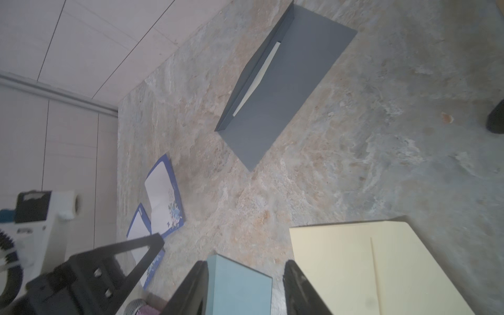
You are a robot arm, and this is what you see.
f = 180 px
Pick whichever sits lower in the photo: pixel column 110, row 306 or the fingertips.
pixel column 110, row 306
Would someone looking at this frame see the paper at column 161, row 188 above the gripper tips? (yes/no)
yes
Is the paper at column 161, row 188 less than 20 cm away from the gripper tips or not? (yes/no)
no
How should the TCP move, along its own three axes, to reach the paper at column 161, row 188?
left: 21.0 cm, down: 15.6 cm and forward: 31.1 cm
